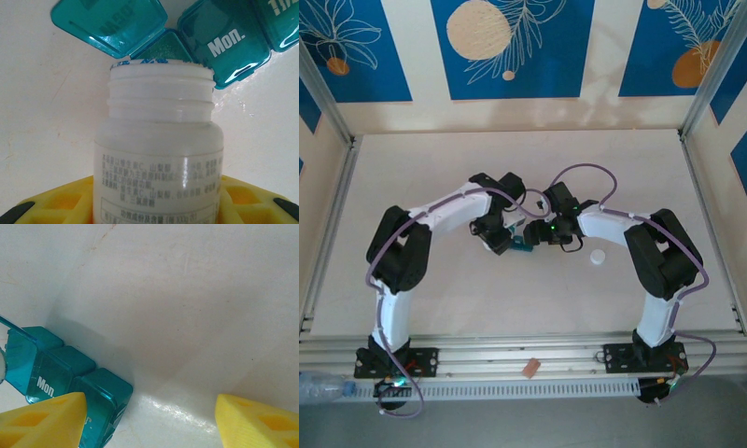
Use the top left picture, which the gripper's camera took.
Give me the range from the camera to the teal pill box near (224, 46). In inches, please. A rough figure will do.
3 in.

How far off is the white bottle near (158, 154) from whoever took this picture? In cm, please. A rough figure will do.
5 cm.

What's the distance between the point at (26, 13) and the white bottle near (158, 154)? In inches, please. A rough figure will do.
4 in.

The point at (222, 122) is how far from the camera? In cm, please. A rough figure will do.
12 cm.

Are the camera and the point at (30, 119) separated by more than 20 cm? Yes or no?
No.

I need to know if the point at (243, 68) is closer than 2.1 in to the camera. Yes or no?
No.

